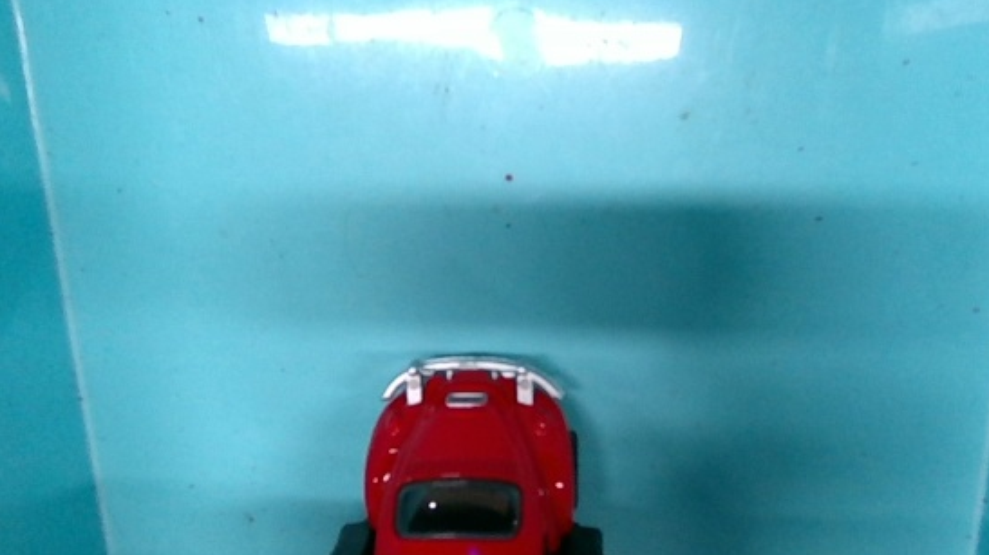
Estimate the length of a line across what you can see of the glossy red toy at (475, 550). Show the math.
Real size: about 3.6 cm
Edges: (375, 550), (557, 550)
Size in the image = 557 - 375 = 182 px
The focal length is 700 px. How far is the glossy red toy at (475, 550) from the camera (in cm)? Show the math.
Depth = focal length * real size / size in the image = 700 * 3.6 / 182 = 13.8 cm
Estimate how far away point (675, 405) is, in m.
0.163
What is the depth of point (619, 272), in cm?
15.7
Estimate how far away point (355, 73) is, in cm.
15.0
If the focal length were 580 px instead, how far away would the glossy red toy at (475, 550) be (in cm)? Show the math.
Depth = focal length * real size / size in the image = 580 * 3.6 / 182 = 11.5 cm
